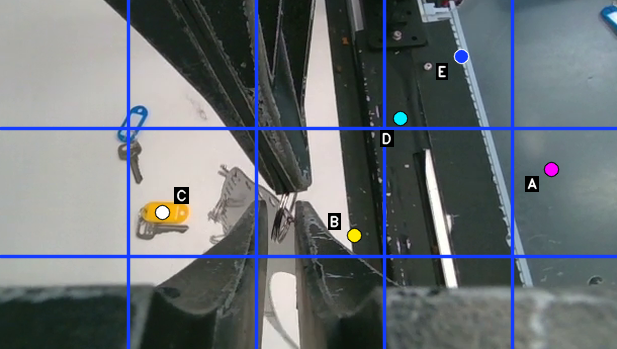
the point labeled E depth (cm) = 51.9
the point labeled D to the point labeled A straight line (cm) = 16.3
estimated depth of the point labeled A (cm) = 46.4
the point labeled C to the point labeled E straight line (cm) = 38.5
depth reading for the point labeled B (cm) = 44.5
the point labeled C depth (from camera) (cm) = 44.3
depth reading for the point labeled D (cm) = 48.7
